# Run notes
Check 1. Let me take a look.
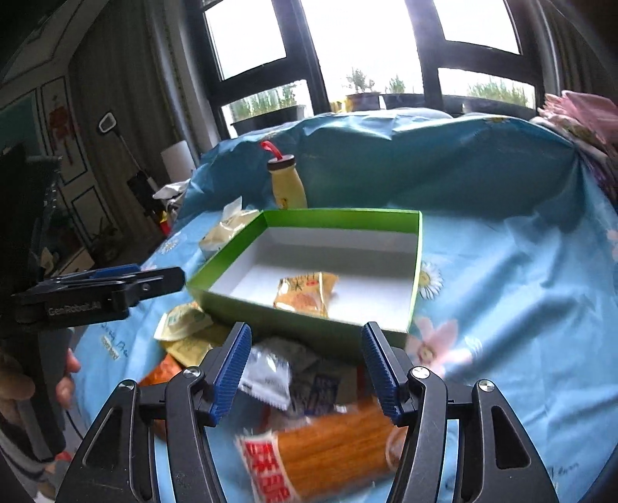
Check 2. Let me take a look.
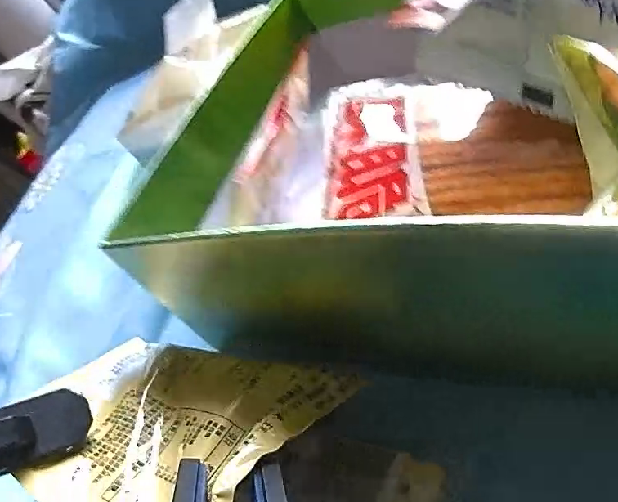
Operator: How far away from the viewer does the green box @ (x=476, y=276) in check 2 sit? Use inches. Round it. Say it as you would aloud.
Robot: four inches
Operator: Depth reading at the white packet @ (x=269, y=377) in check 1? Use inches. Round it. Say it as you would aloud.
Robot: eight inches
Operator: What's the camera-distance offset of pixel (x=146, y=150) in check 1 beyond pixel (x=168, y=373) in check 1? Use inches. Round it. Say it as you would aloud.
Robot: forty inches
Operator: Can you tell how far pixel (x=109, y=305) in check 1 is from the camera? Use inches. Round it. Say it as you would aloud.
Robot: four inches
